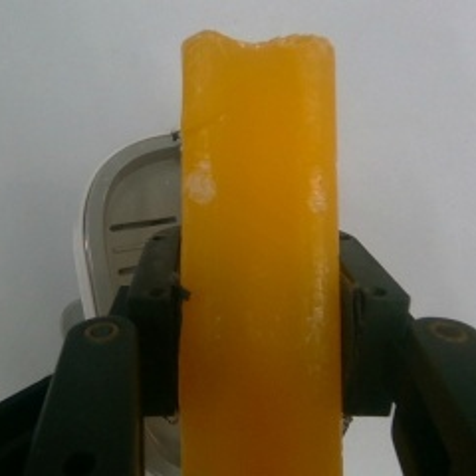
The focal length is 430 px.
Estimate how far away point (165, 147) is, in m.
0.148
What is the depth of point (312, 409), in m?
0.080
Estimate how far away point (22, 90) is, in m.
0.204
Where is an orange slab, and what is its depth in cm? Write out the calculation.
Location: (258, 260)
Opposite edges: (181, 253), (338, 253)
Size in pixels = 338 - 181 = 157 px
Actual size ~ 3.0 cm
Distance from the camera = focal length * actual size / size in pixels = 430 * 3.0 / 157 = 8.2 cm
